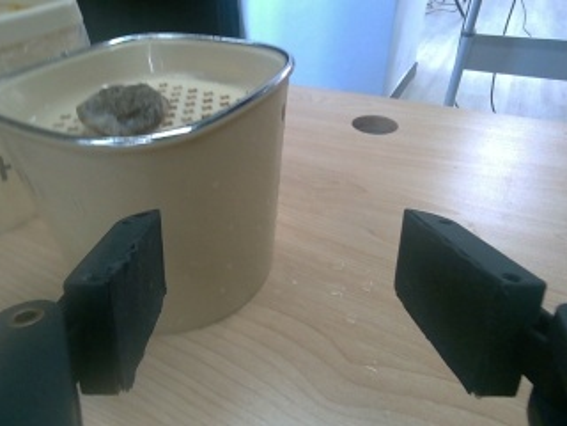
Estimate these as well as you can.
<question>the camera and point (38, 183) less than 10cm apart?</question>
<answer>No</answer>
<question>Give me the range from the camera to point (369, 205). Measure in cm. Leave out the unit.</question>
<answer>31.4</answer>
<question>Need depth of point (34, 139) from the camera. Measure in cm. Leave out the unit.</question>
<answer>14.6</answer>
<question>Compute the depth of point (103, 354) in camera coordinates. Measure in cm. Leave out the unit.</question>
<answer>6.6</answer>
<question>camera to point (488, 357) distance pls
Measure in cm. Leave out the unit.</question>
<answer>7.2</answer>
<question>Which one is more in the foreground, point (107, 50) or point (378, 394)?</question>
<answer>point (378, 394)</answer>
